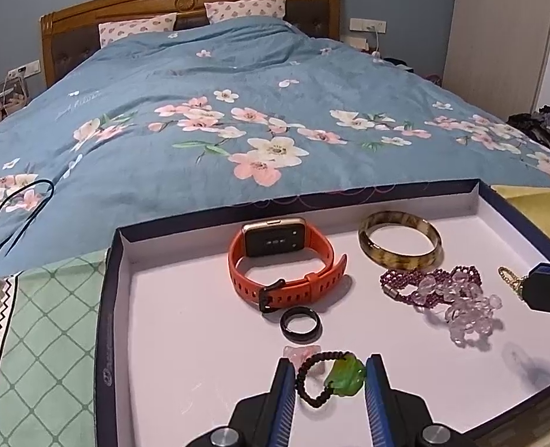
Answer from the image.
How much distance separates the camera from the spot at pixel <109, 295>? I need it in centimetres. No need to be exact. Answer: 19cm from the camera.
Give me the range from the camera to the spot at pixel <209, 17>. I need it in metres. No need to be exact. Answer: 1.76m from the camera.
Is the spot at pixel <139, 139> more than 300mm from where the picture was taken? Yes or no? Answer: Yes
